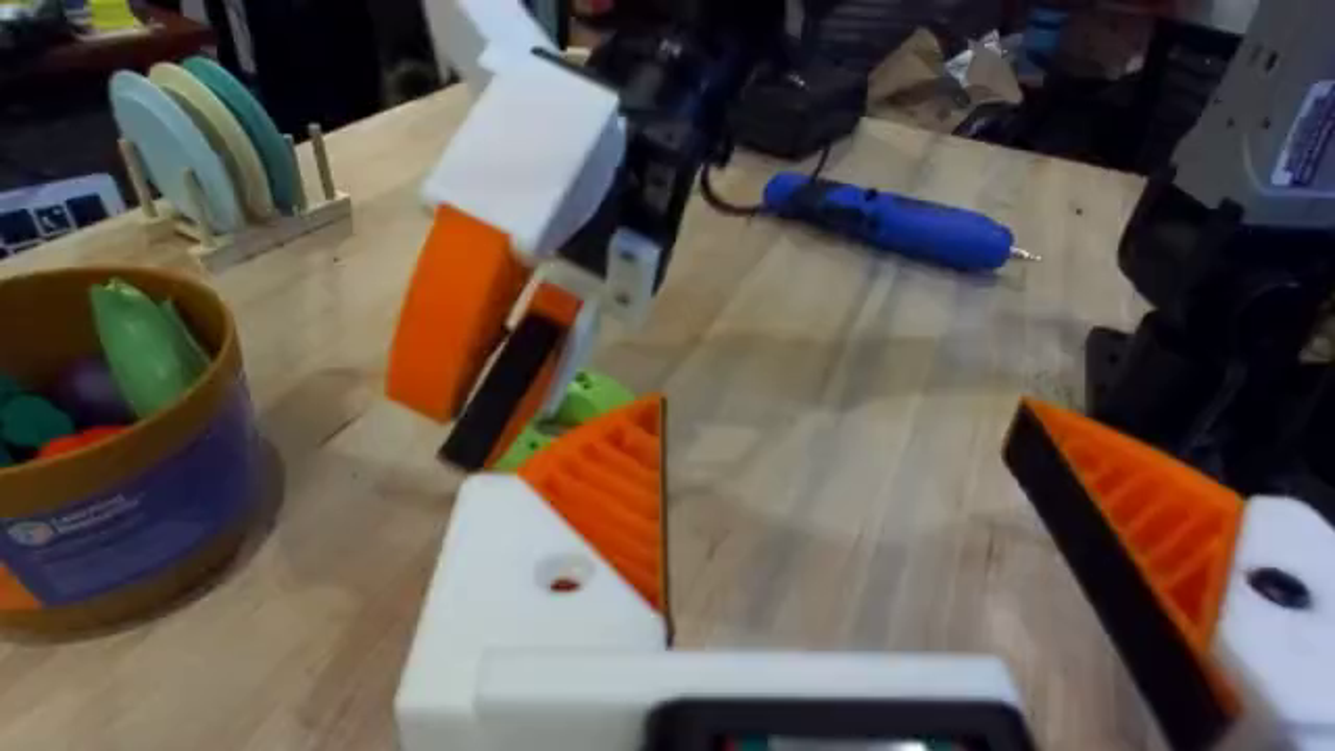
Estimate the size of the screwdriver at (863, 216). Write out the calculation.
True size ≈ 24.4 cm
Edges: (763, 193), (1040, 258)
Size in pixels = √((1040 - 763)² + (258 - 193)²) = 285 px
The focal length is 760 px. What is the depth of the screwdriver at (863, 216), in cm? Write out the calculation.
Depth = focal length × true size / size in pixels = 760 × 24.4 / 285 = 65.1 cm
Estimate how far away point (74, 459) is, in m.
0.25
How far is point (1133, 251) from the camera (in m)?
0.41
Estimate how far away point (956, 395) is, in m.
0.49
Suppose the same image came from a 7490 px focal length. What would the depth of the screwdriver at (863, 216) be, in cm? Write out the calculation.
Depth = focal length × true size / size in pixels = 7490 × 24.4 / 285 = 641.2 cm
